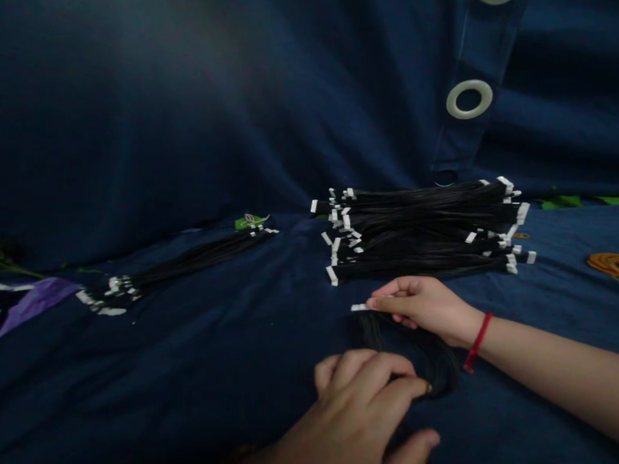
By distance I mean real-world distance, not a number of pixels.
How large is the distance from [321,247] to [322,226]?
8.8 cm

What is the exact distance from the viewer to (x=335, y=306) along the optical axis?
0.340m

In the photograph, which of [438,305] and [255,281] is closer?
[438,305]

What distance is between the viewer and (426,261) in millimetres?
341

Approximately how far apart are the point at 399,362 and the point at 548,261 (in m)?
0.301

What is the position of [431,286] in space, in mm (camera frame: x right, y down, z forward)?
(135, 81, 255)

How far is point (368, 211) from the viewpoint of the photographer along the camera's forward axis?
40.2 cm

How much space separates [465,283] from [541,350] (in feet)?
0.476

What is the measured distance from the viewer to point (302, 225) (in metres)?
0.580

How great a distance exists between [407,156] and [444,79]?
16.2cm

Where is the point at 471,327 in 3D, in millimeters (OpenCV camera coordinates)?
(148, 118, 205)

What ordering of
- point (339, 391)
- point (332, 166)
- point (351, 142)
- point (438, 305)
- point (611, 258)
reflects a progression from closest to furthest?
point (339, 391) < point (438, 305) < point (611, 258) < point (351, 142) < point (332, 166)

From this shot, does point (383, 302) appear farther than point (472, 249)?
No

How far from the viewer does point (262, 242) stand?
56.0 cm

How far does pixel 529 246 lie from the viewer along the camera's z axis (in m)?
0.336

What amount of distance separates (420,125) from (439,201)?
0.608 feet

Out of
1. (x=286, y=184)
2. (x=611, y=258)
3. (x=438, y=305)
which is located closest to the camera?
(x=438, y=305)

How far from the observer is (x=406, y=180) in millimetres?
473

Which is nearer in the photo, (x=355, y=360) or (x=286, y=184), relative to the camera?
(x=355, y=360)

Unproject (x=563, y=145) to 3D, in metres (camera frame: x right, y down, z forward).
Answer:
(0.455, -0.209, 0.341)

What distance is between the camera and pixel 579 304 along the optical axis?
8.95 inches

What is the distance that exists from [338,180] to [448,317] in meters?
0.395

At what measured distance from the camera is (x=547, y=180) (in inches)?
15.63
